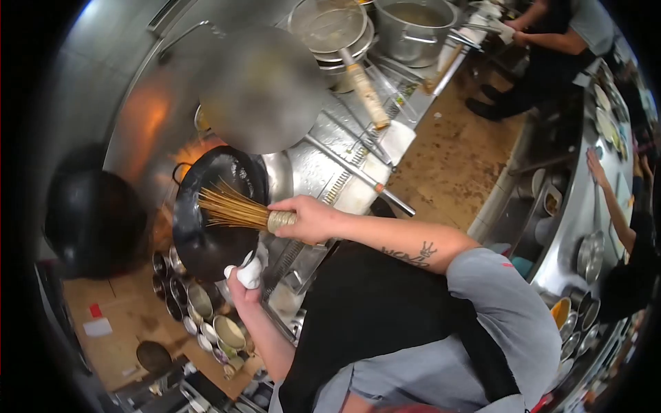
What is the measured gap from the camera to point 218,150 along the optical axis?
0.62m

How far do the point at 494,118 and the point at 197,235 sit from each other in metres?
1.85

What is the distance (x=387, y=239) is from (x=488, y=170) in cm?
132.2

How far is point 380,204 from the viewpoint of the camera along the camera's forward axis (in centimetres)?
134.9

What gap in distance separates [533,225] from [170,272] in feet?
5.90

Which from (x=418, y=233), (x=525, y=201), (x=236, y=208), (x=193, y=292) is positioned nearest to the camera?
(x=418, y=233)

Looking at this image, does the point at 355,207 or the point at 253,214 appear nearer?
the point at 253,214

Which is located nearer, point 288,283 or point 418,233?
point 418,233

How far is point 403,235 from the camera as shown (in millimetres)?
329

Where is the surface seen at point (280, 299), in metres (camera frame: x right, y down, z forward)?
(-0.234, 0.340, 0.675)

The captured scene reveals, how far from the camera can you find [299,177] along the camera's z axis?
2.503 ft

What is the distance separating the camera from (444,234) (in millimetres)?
320

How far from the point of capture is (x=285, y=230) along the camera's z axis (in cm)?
36.2

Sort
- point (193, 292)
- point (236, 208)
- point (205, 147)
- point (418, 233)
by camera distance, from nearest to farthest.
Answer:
point (418, 233) → point (236, 208) → point (205, 147) → point (193, 292)

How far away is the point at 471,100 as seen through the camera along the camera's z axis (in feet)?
3.90

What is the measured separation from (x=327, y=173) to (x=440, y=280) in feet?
1.86

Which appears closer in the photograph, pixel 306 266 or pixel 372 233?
pixel 372 233

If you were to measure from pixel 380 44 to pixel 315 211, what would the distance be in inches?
27.76

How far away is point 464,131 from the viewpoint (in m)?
1.25

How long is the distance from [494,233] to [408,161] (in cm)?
74.5

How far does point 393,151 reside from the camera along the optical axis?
25.26 inches

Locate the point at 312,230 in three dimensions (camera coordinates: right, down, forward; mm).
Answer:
(-56, 44, 347)

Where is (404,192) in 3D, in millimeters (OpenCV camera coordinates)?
(376, -72, 1318)
